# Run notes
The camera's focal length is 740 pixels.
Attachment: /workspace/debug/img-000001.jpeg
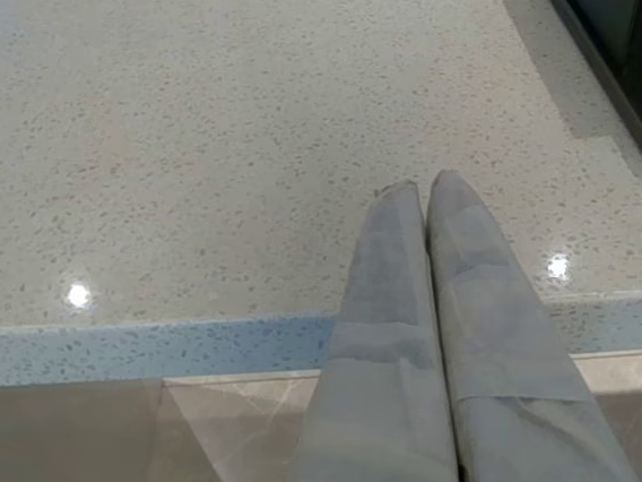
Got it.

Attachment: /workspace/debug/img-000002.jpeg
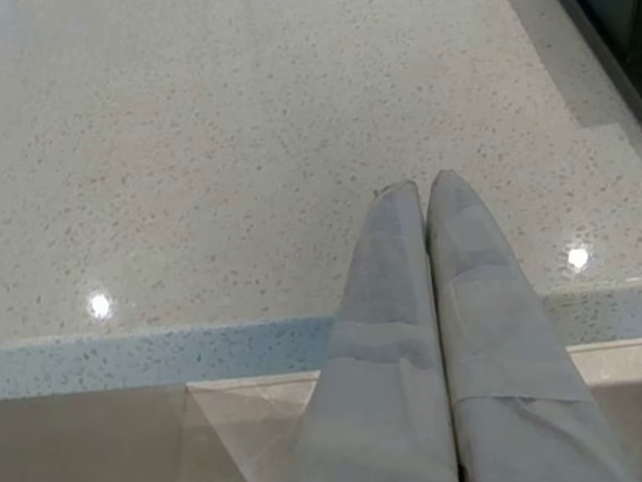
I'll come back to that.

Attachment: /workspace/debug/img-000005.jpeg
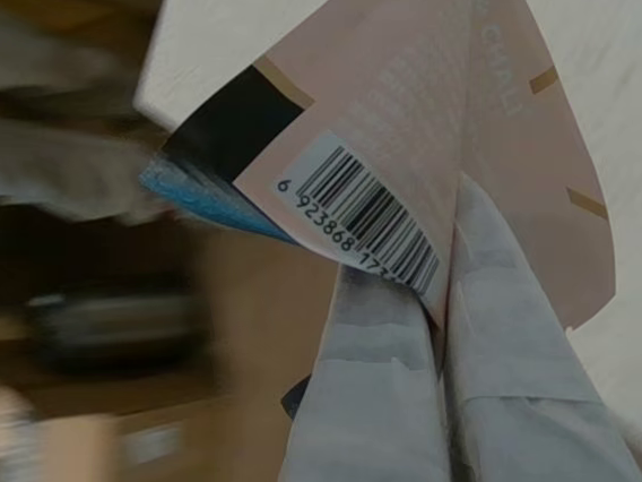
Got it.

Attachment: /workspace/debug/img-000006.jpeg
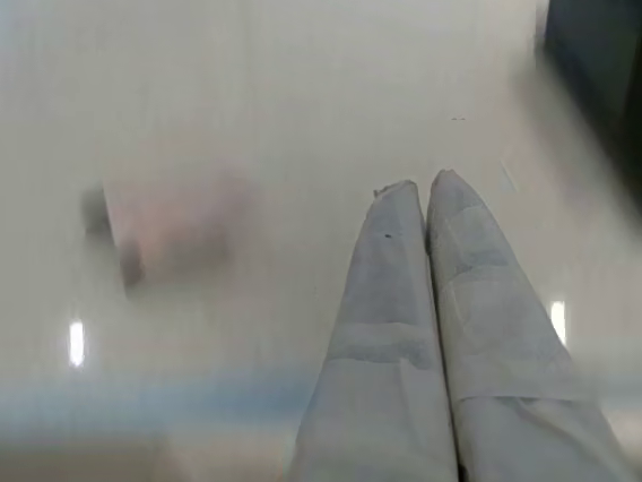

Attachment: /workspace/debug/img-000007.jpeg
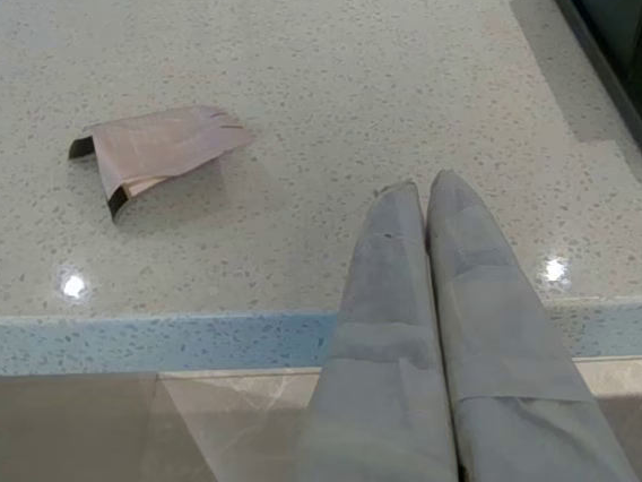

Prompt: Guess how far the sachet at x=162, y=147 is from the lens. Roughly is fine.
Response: 15 inches

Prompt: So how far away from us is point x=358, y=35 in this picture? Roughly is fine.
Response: 19 inches

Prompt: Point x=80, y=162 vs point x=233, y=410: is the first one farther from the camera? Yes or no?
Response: no

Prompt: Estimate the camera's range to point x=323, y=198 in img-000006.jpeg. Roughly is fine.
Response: 17 inches

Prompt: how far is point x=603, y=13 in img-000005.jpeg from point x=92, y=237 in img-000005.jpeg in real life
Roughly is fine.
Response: 77 inches

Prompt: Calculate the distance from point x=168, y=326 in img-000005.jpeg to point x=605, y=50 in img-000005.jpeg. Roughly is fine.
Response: 65 inches

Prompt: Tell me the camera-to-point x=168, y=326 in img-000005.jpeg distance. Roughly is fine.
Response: 72 inches

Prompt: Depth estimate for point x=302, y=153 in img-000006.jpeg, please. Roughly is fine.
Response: 18 inches

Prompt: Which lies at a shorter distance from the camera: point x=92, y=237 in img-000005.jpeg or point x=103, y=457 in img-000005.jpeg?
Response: point x=103, y=457 in img-000005.jpeg

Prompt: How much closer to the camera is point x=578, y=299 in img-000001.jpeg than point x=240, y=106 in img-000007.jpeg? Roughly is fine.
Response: 5 inches

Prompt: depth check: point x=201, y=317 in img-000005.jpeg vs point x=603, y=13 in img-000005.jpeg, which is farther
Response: point x=201, y=317 in img-000005.jpeg

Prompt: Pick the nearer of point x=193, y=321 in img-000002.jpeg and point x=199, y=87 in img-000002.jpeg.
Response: point x=193, y=321 in img-000002.jpeg

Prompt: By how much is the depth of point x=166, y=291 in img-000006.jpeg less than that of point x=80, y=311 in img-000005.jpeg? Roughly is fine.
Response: 53 inches

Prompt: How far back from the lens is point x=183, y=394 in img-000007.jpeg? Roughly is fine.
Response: 52 inches

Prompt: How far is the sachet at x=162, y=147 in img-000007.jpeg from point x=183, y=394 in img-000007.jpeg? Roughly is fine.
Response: 39 inches

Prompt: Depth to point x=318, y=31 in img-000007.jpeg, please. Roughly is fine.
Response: 19 inches

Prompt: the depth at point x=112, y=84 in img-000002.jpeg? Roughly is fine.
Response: 19 inches

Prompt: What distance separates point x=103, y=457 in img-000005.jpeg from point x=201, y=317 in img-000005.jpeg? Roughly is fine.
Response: 18 inches

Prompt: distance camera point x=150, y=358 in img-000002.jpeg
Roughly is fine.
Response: 13 inches

